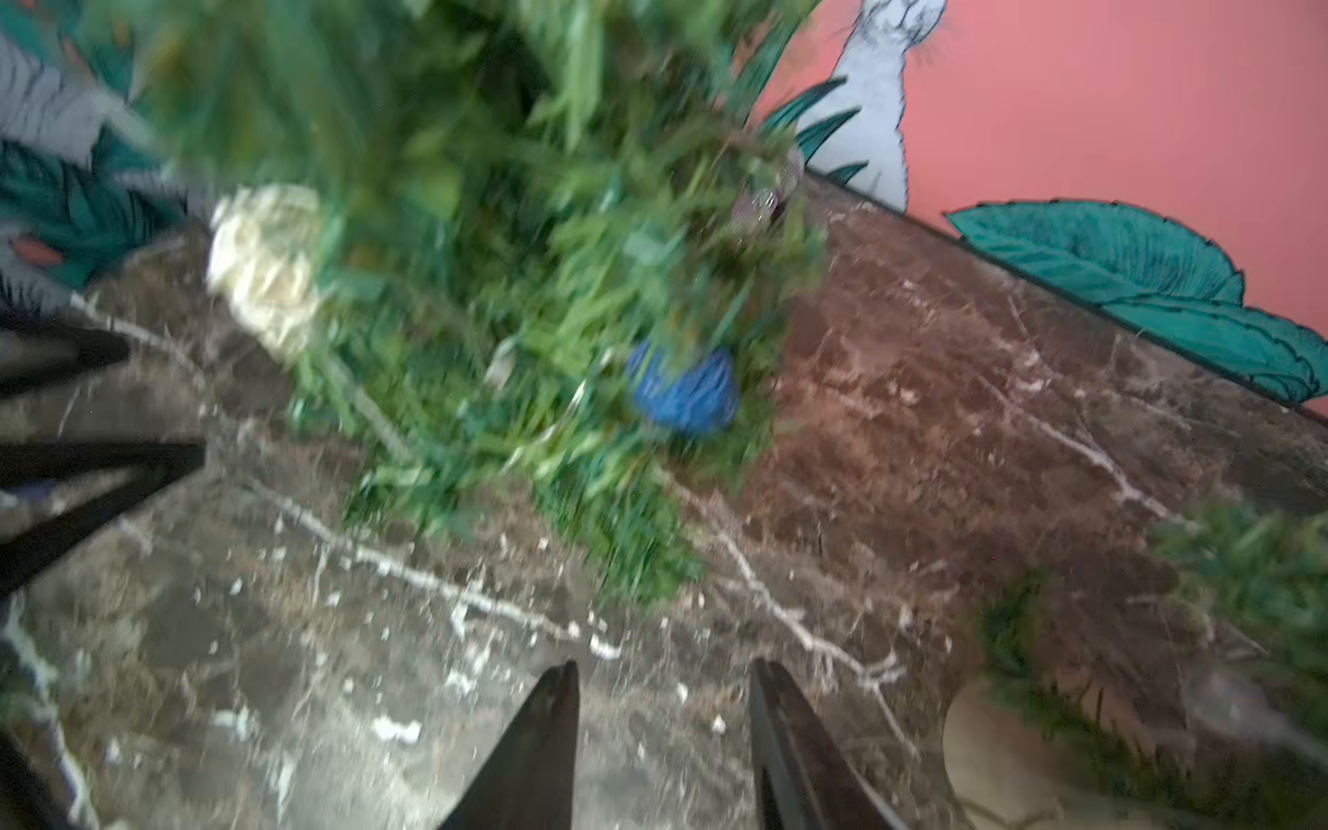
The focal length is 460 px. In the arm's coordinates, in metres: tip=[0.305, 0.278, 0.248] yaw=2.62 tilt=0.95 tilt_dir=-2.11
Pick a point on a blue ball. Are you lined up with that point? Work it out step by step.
Blue ball: at (689, 404)
Spot straight below the gripper: (652, 690)
Offset right in the picture ≈ 0.007 m
Offset up in the picture ≈ 0.065 m
Picture right, in the arm's axes = (cos(yaw), sin(yaw)) = (cos(2.62), sin(2.62)) = (-0.867, 0.498)
Picture up, in the arm's axes = (-sin(yaw), cos(yaw)) = (-0.498, -0.867)
Move = offset right × picture right + offset up × picture up = 0.007 × (-0.867, 0.498) + 0.065 × (-0.498, -0.867) = (-0.038, -0.053) m
Goal = tip + move = (0.305, 0.278) + (-0.038, -0.053) = (0.267, 0.225) m
Distance to move = √((-0.038)² + (-0.053)²) = 0.065 m
Lined up (within 0.02 m)? 0.065 ≥ 0.02, so no
